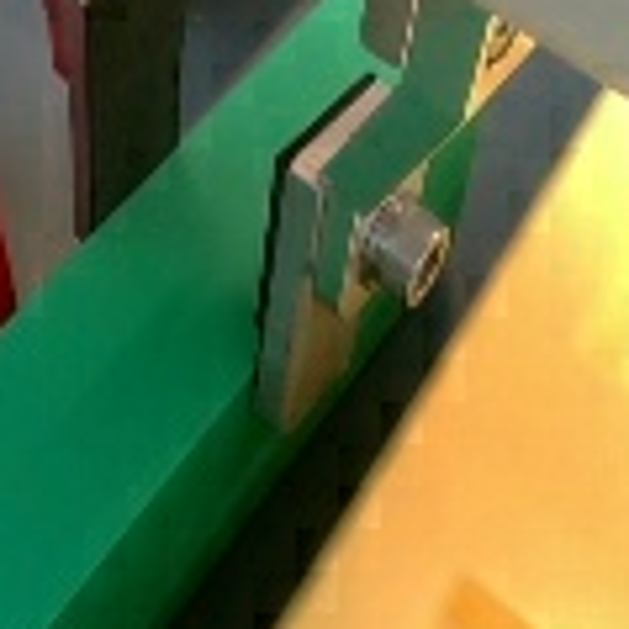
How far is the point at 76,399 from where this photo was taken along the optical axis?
12.8 cm

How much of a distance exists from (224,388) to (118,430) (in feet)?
0.06

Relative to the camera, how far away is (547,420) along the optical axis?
119 mm

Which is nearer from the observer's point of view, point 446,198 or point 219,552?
point 219,552

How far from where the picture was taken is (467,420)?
0.12 metres

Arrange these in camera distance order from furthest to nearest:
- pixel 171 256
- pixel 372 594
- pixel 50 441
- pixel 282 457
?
pixel 282 457, pixel 171 256, pixel 50 441, pixel 372 594

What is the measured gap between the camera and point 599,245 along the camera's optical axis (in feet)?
0.45

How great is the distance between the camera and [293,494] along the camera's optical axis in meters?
0.17

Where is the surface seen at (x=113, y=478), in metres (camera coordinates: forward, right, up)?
(0.122, -0.030, -0.019)

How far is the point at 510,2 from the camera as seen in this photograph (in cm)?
7.7

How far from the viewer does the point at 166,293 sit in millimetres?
141

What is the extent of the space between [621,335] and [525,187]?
0.280 feet

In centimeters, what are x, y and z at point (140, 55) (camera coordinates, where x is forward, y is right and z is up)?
(14.3, -3.0, 3.3)

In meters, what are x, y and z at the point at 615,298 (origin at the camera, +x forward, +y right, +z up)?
(0.144, 0.047, 0.001)

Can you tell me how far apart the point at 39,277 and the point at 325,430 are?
73 mm

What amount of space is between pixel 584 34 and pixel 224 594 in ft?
0.35

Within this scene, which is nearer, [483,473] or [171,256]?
[483,473]

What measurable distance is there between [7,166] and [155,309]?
9.4 cm

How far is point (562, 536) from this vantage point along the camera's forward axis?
11.0cm

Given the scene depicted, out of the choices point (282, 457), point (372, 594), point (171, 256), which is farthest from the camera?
point (282, 457)

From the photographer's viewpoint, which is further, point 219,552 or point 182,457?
point 219,552

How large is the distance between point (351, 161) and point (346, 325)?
0.03 metres

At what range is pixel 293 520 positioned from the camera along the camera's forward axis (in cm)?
16.8
